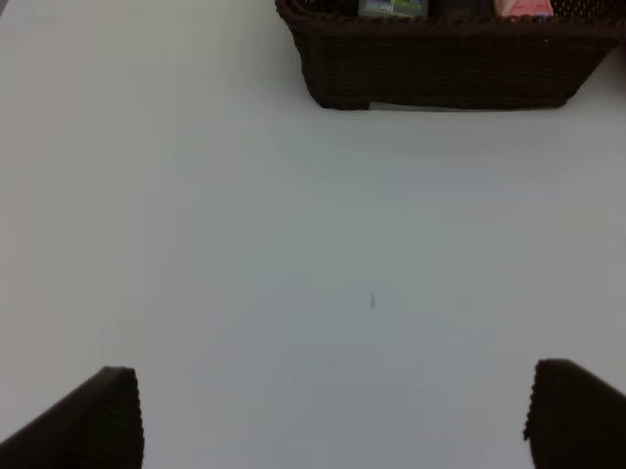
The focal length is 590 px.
direct distance the dark basket seen at (440, 68)–the spot at pixel (240, 416): 314 millimeters.
far object the spot at pixel (201, 20) vs the dark basket seen at (440, 68): The spot at pixel (201, 20).
the spot at pixel (240, 416) z-depth: 367 millimeters.
depth at the spot at pixel (410, 209): 468 millimeters.
the spot at pixel (226, 134) camera distance: 502 millimeters.
the spot at pixel (455, 195) depth: 479 millimeters.
